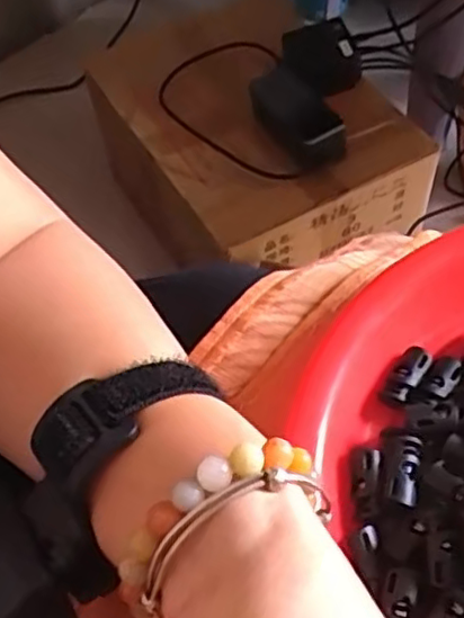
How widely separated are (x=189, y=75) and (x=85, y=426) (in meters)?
0.705

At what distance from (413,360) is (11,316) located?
0.160 meters

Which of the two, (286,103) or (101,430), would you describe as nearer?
(101,430)

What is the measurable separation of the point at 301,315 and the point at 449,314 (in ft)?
0.213

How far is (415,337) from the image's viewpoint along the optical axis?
0.993 feet

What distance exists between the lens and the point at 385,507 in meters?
0.258

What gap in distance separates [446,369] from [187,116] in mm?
603

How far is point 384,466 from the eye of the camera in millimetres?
264

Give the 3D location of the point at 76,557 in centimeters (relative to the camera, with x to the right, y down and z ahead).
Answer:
(-5.1, 8.2, 23.6)

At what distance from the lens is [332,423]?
11.06 inches

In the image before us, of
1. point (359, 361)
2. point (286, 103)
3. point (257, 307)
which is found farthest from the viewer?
point (286, 103)

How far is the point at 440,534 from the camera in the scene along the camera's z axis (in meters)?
0.238

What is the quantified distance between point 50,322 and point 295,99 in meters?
0.611

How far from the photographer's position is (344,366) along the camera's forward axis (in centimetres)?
28.2

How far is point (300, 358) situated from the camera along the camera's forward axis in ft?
0.984

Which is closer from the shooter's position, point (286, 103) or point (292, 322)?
point (292, 322)

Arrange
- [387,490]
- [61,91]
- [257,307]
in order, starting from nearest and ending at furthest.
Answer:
[387,490], [257,307], [61,91]

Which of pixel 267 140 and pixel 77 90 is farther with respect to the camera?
pixel 77 90

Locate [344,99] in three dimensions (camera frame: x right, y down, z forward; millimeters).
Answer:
(138, -258, 883)

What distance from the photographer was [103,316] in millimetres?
267

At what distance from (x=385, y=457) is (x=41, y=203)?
0.185 metres

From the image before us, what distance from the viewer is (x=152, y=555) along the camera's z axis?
0.206m

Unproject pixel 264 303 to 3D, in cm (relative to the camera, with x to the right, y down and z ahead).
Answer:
(1.4, -0.2, 32.1)
